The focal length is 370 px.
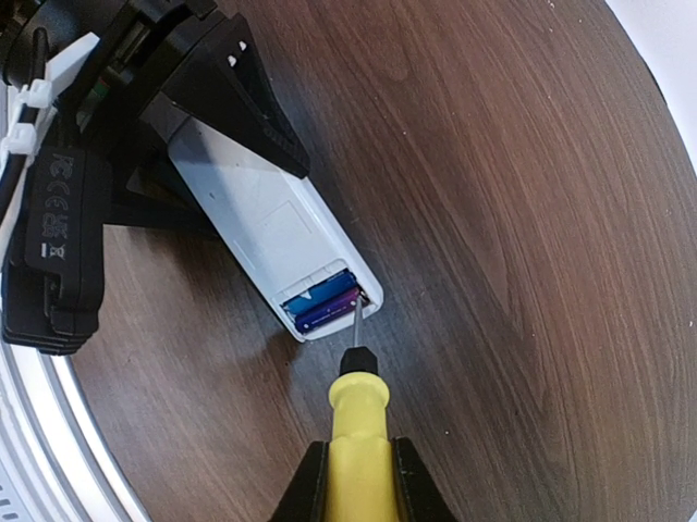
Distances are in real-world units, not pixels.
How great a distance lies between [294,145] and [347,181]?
0.238 ft

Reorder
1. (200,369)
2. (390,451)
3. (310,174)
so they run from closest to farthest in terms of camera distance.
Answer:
1. (390,451)
2. (200,369)
3. (310,174)

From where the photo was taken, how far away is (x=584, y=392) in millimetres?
249

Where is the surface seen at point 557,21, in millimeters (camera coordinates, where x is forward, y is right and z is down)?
(315, 231, -270)

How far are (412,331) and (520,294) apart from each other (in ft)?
0.287

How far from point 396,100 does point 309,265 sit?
0.141 m

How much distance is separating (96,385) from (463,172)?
0.890 feet

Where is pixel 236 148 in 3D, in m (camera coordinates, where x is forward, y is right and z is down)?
(0.157, -0.053, -0.050)

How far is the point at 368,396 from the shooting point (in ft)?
0.332

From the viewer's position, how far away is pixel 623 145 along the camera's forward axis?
30.8 cm

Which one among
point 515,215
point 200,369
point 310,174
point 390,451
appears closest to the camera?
point 390,451

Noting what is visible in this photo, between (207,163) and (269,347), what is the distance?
103 millimetres

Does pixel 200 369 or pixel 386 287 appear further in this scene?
pixel 386 287

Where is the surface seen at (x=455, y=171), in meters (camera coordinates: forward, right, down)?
(0.243, 0.070, -0.060)

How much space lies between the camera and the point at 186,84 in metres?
0.102

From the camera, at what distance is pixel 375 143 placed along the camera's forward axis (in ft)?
0.758

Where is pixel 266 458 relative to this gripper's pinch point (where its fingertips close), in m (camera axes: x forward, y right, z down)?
(0.094, -0.052, 0.060)

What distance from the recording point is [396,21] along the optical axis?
9.95 inches

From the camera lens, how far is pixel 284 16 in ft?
0.751

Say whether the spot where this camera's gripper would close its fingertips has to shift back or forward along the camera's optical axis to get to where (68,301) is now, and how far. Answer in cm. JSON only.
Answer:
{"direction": "back", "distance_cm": 2.7}

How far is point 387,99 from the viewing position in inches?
9.38

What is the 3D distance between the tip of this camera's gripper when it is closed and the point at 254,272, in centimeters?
11.2

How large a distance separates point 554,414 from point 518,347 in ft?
0.231

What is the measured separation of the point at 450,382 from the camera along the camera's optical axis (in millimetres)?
221

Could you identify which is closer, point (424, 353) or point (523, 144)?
point (424, 353)

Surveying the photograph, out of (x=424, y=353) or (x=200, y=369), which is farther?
(x=424, y=353)

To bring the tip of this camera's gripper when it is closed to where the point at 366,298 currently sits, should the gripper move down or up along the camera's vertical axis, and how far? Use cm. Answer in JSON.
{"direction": "up", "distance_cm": 3.6}
